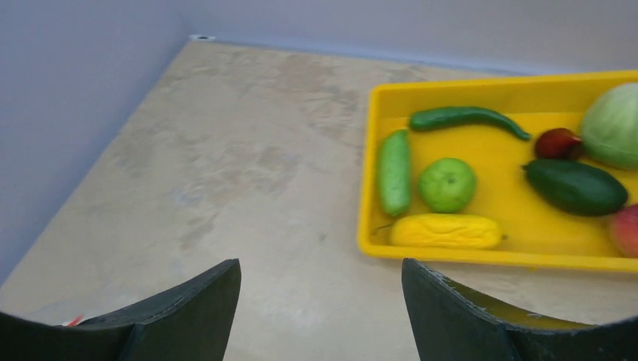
[request] The bright green lumpy toy fruit near (448, 178) — depth? Round it.
[reply] 15 in.
[request] Which way to the bright green lumpy toy fruit near (448, 178) from the tool tip, left or right?
[reply] Right.
